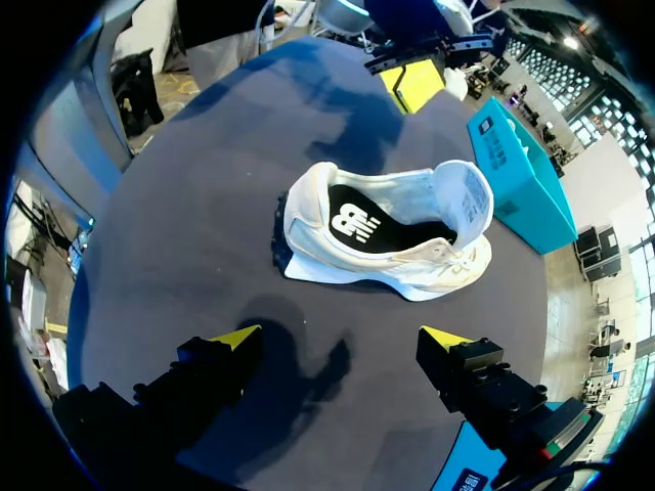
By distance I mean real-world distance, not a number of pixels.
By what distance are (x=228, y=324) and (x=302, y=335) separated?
8.0cm

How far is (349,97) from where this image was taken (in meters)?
0.371

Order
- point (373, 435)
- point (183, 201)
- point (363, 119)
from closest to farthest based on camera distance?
point (373, 435) < point (183, 201) < point (363, 119)

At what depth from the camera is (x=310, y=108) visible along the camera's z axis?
0.327m

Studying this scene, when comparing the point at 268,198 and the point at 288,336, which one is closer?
the point at 288,336

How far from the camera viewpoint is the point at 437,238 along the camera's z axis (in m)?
0.159

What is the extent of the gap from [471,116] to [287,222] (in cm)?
80.3

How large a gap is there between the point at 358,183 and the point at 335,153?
0.142 m

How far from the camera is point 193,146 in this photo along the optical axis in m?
0.242

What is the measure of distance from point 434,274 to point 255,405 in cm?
24.0

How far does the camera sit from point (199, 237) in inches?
8.29

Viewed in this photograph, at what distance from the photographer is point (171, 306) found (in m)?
0.178

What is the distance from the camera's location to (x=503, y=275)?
332 mm

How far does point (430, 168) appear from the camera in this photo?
35.7 centimetres

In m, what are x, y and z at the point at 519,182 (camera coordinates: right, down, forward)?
(0.332, -0.129, 0.285)

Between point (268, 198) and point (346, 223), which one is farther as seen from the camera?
point (268, 198)

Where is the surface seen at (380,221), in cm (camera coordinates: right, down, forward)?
(3.9, -3.0, 21.4)

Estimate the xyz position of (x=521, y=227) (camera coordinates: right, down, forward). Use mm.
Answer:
(417, -56, 370)

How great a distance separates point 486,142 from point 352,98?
1.139 ft

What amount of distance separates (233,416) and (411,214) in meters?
0.295

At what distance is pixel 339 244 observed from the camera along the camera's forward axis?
162mm

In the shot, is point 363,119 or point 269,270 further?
point 363,119

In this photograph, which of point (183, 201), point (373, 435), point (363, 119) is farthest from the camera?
point (363, 119)
